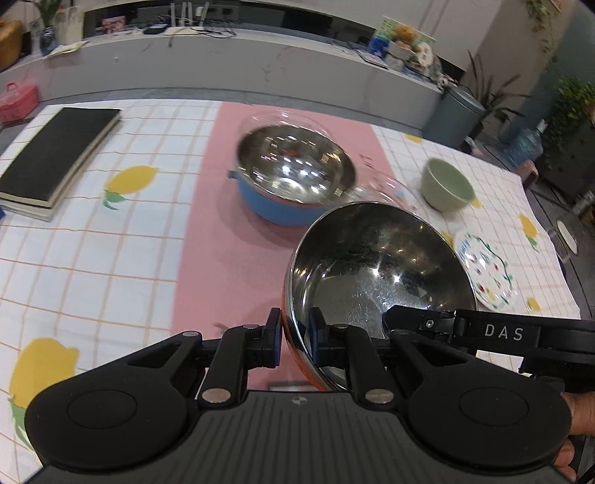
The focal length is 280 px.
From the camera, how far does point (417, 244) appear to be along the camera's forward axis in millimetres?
188

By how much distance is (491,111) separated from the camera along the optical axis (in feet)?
4.713

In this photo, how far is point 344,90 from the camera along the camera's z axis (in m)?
1.339

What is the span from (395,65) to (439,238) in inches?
62.85

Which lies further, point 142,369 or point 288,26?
point 288,26

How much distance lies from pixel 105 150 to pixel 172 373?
1.302 ft

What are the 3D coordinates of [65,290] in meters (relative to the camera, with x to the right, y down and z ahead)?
(-0.236, 0.040, 0.206)

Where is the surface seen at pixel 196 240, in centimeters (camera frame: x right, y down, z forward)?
(-10.8, -1.0, 27.9)

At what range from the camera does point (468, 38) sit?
3.851 feet

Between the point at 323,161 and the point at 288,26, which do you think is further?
the point at 288,26

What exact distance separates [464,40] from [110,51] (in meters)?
2.104

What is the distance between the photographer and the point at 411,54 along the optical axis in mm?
1237

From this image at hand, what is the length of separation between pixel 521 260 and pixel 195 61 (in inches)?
59.54

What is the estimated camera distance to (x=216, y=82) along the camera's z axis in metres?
1.215

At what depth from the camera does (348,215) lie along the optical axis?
0.178 meters

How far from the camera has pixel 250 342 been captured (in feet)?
0.328
